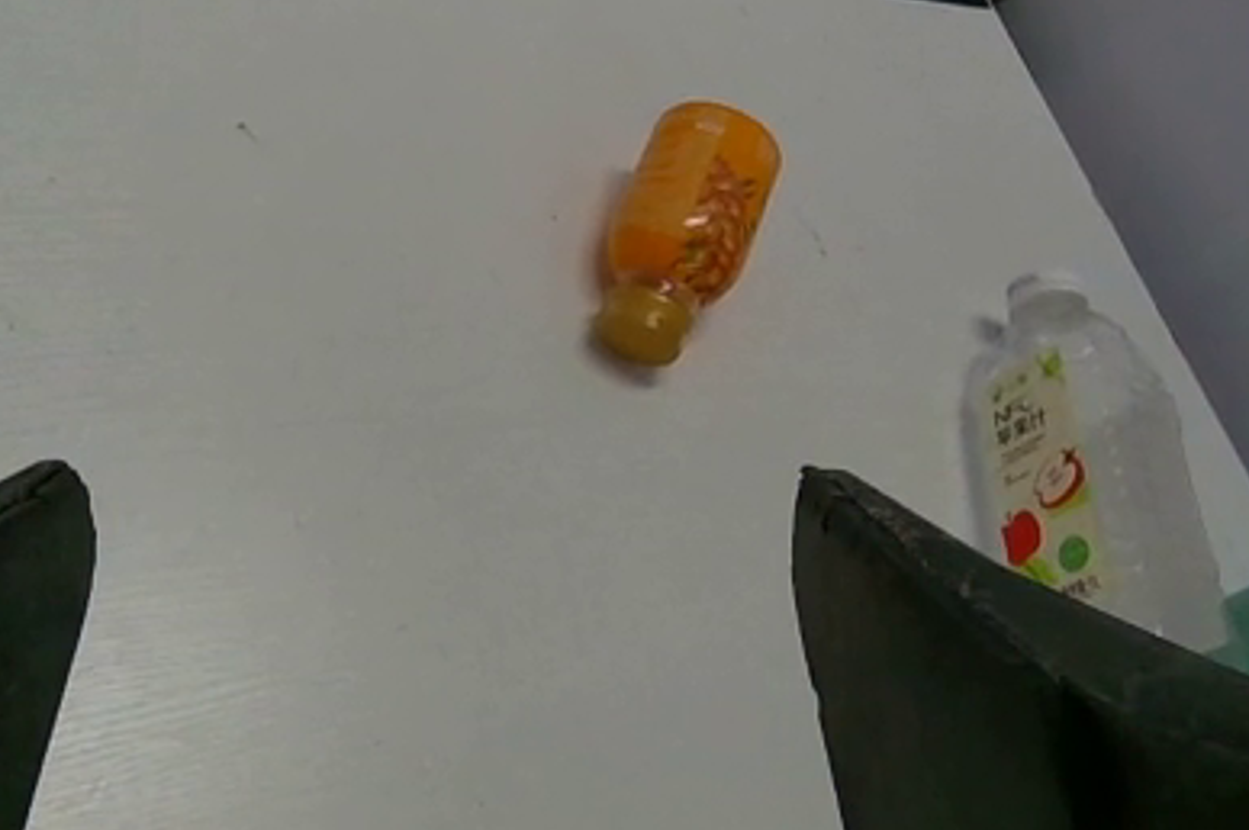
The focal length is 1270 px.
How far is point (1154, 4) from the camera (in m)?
0.853
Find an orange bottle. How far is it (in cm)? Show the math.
Location: (687, 213)
Endpoints: (623, 358), (738, 110)
Size in pixels = √((738 − 623)² + (358 − 110)²) = 273 px
Real size ≈ 12.7 cm
Depth = focal length × real size ÷ size in pixels = 1270 × 12.7 ÷ 273 = 59.1 cm
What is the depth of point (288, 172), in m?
0.542
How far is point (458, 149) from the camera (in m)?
0.593
